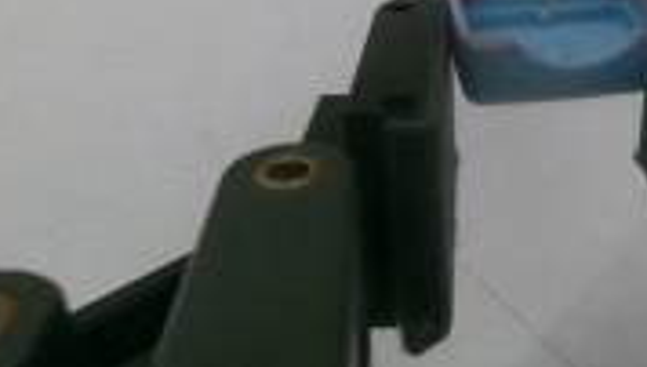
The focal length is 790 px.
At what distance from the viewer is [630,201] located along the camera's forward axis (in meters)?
0.155

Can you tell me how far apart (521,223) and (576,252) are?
1.3 cm

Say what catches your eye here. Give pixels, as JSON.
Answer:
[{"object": "blue cap", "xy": [565, 34]}]

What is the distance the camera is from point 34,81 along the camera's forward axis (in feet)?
0.703

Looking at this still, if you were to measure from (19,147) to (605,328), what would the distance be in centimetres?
14.0

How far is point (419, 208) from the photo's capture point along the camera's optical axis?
7.8cm

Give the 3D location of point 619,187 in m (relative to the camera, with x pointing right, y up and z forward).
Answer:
(0.062, -0.001, 0.157)

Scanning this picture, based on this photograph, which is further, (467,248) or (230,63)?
(230,63)

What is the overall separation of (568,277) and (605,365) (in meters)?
0.019

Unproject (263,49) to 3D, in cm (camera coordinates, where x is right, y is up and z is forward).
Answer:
(-1.4, 3.4, 20.2)

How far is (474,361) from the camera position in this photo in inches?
5.80

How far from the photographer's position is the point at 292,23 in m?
0.205

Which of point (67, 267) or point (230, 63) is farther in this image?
point (230, 63)

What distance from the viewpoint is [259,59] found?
200 millimetres

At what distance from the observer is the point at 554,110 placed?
0.171 meters

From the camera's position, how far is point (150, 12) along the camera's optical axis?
21.9cm
